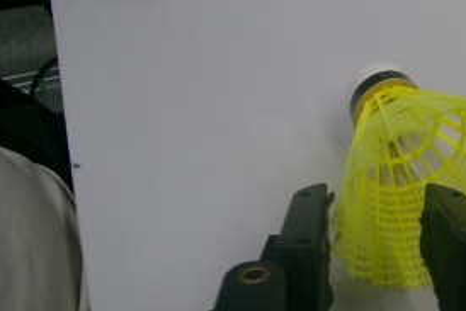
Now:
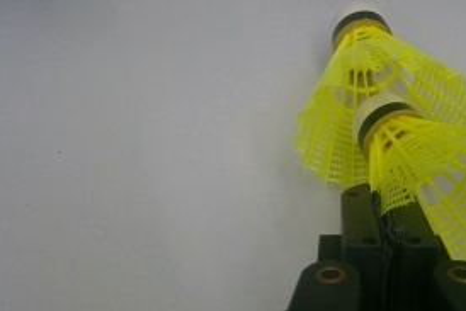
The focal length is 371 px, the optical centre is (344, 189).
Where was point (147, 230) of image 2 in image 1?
[424, 50]
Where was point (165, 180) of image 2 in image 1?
[423, 25]
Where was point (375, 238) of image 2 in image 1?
on the gripper
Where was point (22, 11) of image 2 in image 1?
out of view
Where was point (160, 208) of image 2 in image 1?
[427, 39]
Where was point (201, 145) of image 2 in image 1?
[437, 6]
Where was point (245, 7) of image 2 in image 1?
out of view
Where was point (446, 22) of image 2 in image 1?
out of view
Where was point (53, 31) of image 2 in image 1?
out of view
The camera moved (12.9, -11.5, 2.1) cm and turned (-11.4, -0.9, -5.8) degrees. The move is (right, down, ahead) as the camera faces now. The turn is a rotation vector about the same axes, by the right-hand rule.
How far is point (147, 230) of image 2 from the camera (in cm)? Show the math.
Match in image 1: (424, 50)
Lens distortion: small
Corrected for the turn = (424, 50) rotated by (11.4, 0.9, 5.8) degrees = (458, -32)
Disparity in x = 458 - 147 = 311 px
Pixels from centre = 458 - 344 = 114 px
Depth = (focal length * move right - pixels from centre * move ahead) / disparity = (371 * 12.9 - 114 * 2.1) / 311 = (4785.9 - 239.4) / 311 = 4546.5 / 311 = 14.6 cm
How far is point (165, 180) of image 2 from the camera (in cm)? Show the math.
Match in image 1: (423, 25)
Lens distortion: small
Corrected for the turn = (423, 25) rotated by (11.4, 0.9, 5.8) degrees = (461, -63)
Disparity in x = 461 - 165 = 296 px
Pixels from centre = 461 - 344 = 117 px
Depth = (focal length * move right - pixels from centre * move ahead) / disparity = (371 * 12.9 - 117 * 2.1) / 296 = (4785.9 - 245.7) / 296 = 4540.2 / 296 = 15.3 cm
